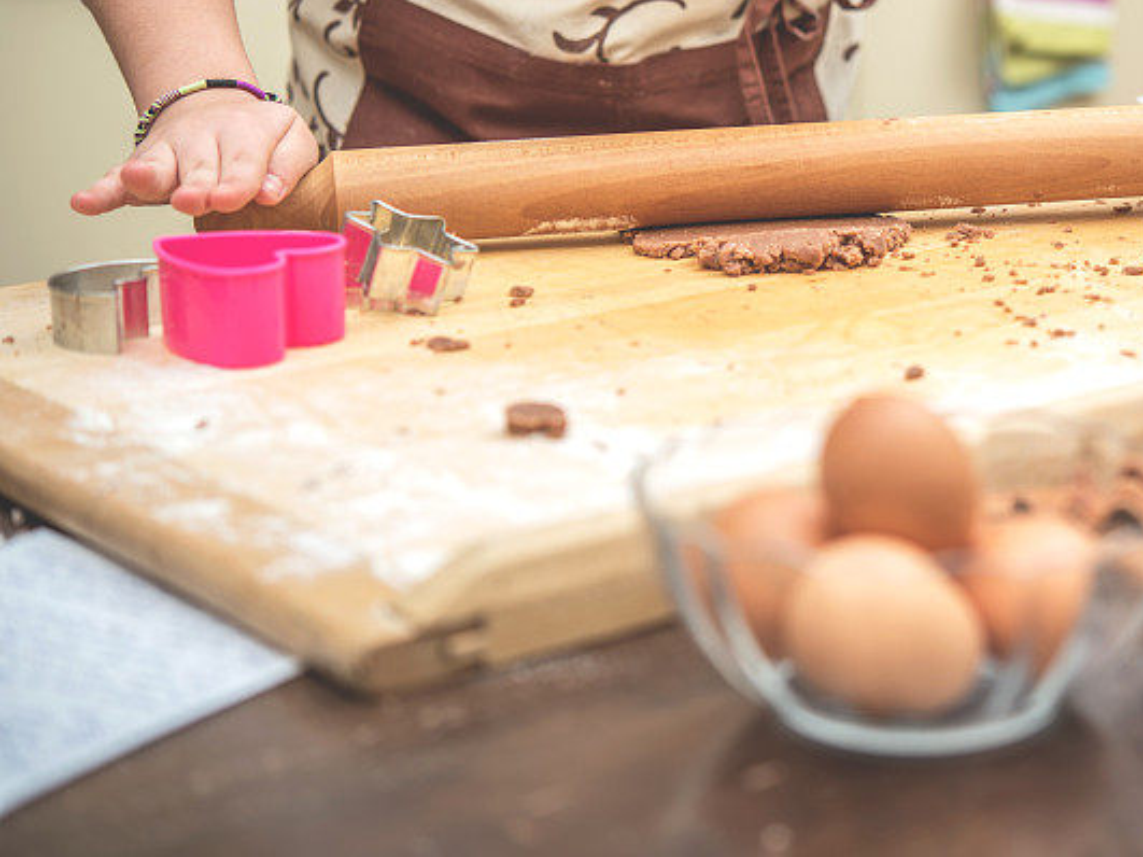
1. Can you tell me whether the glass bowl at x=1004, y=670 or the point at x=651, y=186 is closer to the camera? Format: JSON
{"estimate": "glass bowl at x=1004, y=670"}
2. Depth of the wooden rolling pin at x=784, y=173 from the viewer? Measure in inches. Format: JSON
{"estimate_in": 41.6}
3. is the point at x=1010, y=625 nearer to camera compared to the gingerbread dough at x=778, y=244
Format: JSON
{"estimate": true}
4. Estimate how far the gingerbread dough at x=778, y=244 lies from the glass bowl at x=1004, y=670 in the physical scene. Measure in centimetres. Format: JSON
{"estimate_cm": 36.6}
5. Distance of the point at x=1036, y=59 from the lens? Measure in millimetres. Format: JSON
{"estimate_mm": 2001}
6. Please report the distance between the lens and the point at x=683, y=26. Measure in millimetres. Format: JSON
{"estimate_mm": 1166}
